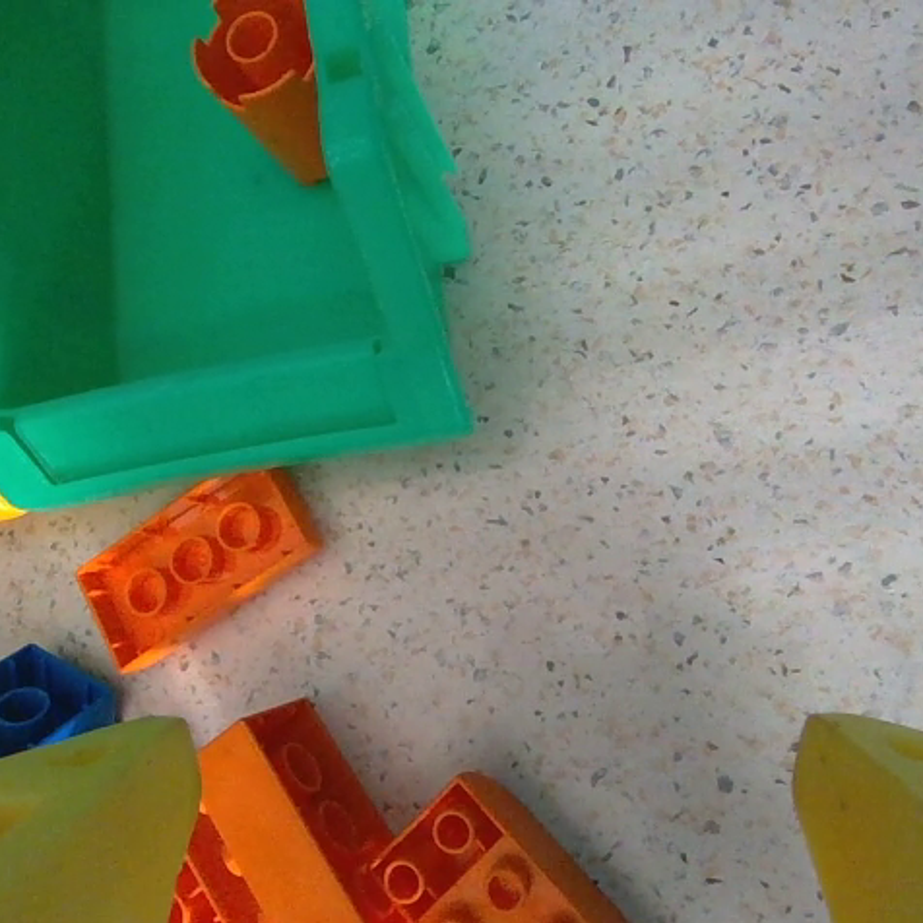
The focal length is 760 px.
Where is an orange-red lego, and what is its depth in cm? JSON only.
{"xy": [237, 532], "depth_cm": 20.2}
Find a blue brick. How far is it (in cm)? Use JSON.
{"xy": [35, 699], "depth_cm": 19.9}
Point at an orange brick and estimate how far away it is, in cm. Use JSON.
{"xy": [474, 863], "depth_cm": 16.8}
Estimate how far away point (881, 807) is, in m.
0.07
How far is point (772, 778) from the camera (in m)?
0.17
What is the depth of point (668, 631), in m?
0.18
